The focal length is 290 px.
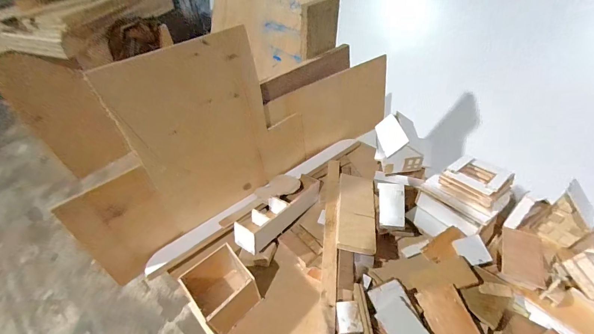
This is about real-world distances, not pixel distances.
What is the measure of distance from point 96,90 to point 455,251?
0.606 meters

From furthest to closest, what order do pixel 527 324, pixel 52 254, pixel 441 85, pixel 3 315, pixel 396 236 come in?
1. pixel 52 254
2. pixel 3 315
3. pixel 441 85
4. pixel 396 236
5. pixel 527 324

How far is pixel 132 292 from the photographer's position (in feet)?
4.617

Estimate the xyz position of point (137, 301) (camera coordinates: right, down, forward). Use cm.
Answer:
(-76.5, 64.7, 138.6)

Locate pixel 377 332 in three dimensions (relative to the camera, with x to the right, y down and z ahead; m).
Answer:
(0.123, 0.253, 0.442)

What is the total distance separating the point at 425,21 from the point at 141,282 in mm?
1661

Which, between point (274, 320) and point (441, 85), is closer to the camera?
point (274, 320)

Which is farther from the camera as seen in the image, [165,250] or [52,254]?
[52,254]

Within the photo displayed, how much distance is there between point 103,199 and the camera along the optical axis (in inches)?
17.60

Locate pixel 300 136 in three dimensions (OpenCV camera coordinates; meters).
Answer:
(0.008, -0.070, 0.672)

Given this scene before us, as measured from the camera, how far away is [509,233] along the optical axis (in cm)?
50.1

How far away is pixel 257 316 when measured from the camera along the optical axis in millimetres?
486

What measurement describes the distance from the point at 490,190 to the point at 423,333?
0.876 ft

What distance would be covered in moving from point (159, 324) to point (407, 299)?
1.307m

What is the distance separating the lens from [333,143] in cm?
75.1

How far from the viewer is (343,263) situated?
1.687ft

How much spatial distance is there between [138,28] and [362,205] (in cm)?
140.8

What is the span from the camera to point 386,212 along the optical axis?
574 mm

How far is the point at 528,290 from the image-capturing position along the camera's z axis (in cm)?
46.8

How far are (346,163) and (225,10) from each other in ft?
3.700

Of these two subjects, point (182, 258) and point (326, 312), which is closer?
point (326, 312)

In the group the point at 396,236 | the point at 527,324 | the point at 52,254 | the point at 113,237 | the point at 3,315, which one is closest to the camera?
the point at 527,324

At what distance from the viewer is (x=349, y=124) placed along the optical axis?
75.3cm
